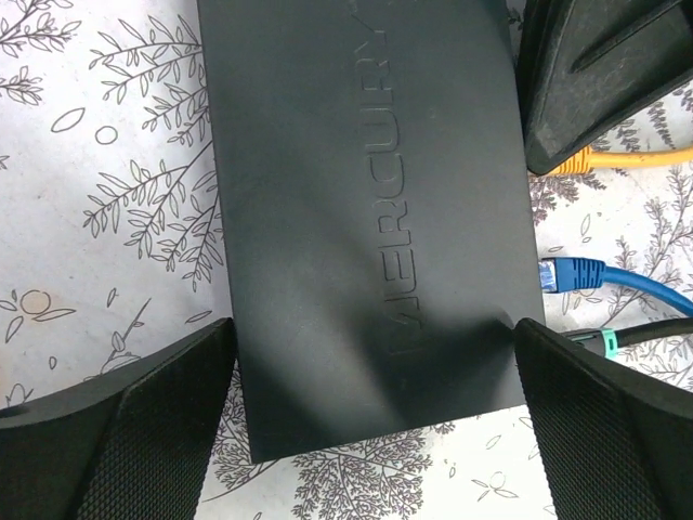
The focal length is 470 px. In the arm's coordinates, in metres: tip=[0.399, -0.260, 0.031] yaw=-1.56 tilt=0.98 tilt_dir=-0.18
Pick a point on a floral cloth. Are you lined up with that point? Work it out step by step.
Floral cloth: at (74, 270)
Where the gripper would land if lowered straight down: (377, 323)
Offset right in the image ≈ -0.092 m
Offset up in the image ≈ 0.016 m
Image right, in the arm's axes = (cos(yaw), sin(yaw)) = (cos(-1.56), sin(-1.56)) = (0.011, -1.000)
Image up, in the arm's axes = (-sin(yaw), cos(yaw)) = (1.000, 0.011)
Move = offset right * image right + offset up * image up = -0.092 * (0.011, -1.000) + 0.016 * (1.000, 0.011) = (0.015, 0.092) m
Goal = tip + move = (0.399, -0.260) + (0.015, 0.092) = (0.414, -0.168) m
Distance to move = sqrt(0.015^2 + 0.092^2) = 0.093 m
Lined up (within 0.02 m)? 0.093 >= 0.02, so no
